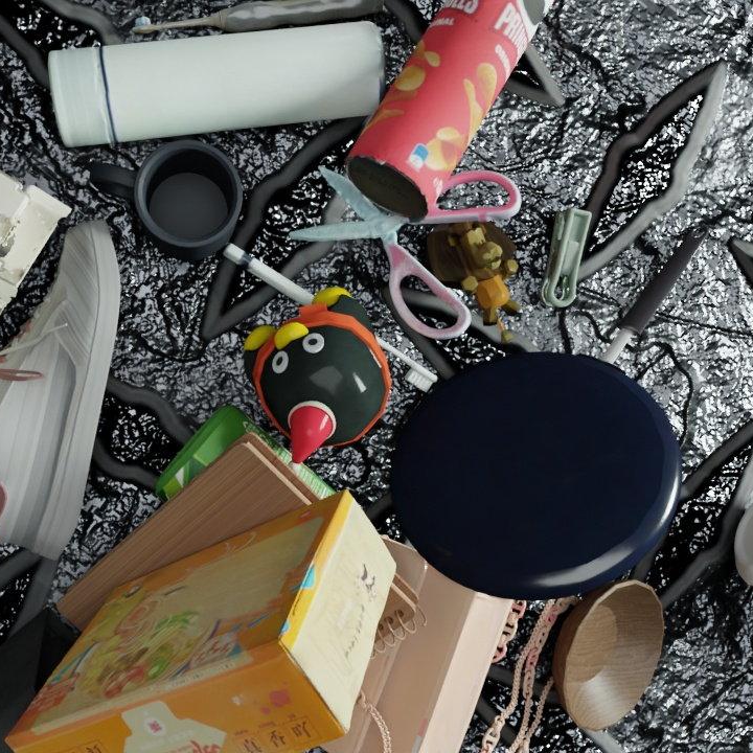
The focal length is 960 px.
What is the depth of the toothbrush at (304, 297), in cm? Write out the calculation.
Opposite edges: (226, 245), (432, 385)
Actual size parallel to the image plane ~ 18.6 cm
Apparent size = sqrt((432 - 226)**2 + (385 - 245)**2) = 249 px
Depth = focal length * actual size / apparent size = 960 * 18.6 / 249 = 71.7 cm
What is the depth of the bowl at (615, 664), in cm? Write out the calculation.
Opposite edges: (636, 580), (581, 728)
Actual size parallel to the image plane ~ 12.0 cm
Apparent size = sqrt((636 - 581)**2 + (728 - 580)**2) = 158 px
Depth = focal length * actual size / apparent size = 960 * 12.0 / 158 = 72.9 cm
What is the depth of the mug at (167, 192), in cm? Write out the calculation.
Opposite edges: (91, 181), (241, 181)
Actual size parallel to the image plane ~ 10.4 cm
Apparent size = 241 - 91 = 150 px
Depth = focal length * actual size / apparent size = 960 * 10.4 / 150 = 66.6 cm
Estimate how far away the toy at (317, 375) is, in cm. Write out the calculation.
Opposite edges: (299, 308), (359, 439)
Actual size parallel to the image plane ~ 10.0 cm
Apparent size = sqrt((359 - 299)**2 + (439 - 308)**2) = 144 px
Depth = focal length * actual size / apparent size = 960 * 10.0 / 144 = 66.7 cm
